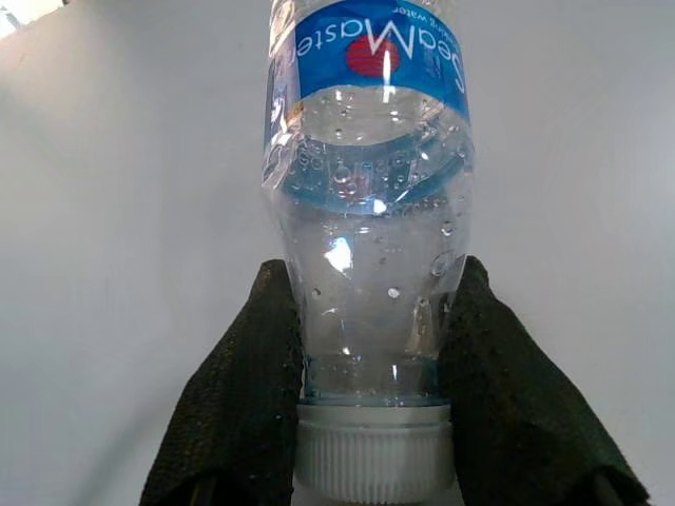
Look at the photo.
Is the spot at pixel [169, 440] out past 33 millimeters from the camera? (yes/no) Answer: Yes.
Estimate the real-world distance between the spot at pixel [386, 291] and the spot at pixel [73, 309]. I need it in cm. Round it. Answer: The distance is about 12 centimeters.
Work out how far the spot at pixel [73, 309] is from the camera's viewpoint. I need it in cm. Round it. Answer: 14 centimeters.
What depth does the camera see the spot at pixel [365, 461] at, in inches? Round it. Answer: 3 inches, roughly.
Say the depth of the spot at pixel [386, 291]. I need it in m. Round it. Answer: Approximately 0.08 meters.
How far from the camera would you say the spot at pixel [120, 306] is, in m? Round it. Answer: It's about 0.14 meters away.
